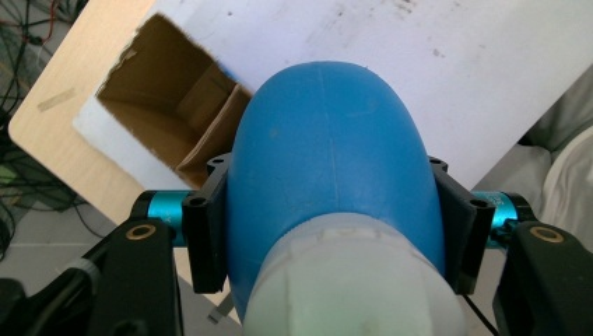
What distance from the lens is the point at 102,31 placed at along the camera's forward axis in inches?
16.93

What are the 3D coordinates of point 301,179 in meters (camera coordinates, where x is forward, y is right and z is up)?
(0.077, 0.001, -0.003)

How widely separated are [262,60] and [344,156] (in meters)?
0.371

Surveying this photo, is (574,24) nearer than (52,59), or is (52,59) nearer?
(574,24)

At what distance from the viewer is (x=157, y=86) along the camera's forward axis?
347mm

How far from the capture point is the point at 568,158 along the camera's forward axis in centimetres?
47.7

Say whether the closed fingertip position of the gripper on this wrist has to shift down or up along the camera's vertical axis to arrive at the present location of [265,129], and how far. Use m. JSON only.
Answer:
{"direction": "up", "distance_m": 0.018}

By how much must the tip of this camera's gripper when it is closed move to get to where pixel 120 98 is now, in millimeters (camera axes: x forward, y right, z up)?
(192, -187, 78)

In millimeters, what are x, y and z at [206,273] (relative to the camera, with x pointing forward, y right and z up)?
(83, -25, -29)

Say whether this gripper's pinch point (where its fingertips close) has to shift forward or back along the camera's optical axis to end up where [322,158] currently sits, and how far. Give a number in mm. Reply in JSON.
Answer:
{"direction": "back", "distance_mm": 36}

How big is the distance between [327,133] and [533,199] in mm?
550

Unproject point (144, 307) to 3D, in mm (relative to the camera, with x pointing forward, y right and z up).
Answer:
(52, -26, -24)

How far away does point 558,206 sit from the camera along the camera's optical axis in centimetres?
46.8

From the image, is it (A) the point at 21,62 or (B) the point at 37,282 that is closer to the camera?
(A) the point at 21,62

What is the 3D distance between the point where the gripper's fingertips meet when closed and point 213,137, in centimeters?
19.4

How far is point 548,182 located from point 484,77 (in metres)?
0.223

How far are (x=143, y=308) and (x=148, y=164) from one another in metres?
0.432

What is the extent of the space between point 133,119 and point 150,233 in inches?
10.25

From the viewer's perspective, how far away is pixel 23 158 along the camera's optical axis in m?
1.187

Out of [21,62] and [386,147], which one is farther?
[21,62]

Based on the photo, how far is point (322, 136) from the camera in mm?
81

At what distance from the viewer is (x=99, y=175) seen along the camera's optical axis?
46.0 centimetres

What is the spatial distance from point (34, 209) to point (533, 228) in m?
1.615

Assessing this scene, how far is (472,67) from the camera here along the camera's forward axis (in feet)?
1.313

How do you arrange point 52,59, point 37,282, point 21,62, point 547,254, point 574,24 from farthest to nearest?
point 37,282 > point 21,62 > point 52,59 > point 574,24 > point 547,254

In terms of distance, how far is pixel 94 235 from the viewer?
1217 millimetres

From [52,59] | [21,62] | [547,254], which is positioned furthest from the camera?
[21,62]
